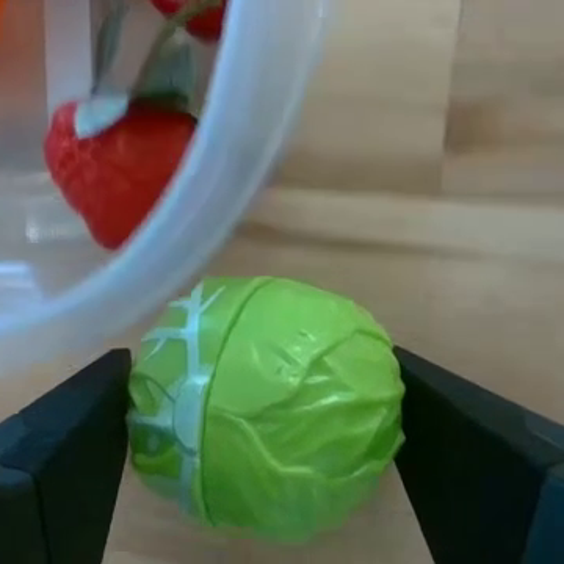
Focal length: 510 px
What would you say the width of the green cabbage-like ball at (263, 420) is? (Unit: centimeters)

From the image, the width of the green cabbage-like ball at (263, 420) is estimated at 4.8 centimeters.

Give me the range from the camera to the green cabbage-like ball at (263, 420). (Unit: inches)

The green cabbage-like ball at (263, 420) appears at a camera distance of 3.1 inches.

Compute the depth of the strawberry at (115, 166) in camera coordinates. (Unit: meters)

The distance from the camera to the strawberry at (115, 166) is 0.108 meters.

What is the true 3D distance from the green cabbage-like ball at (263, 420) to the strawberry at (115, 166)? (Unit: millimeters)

Measured point to point, the green cabbage-like ball at (263, 420) and the strawberry at (115, 166) are 62 millimeters apart.

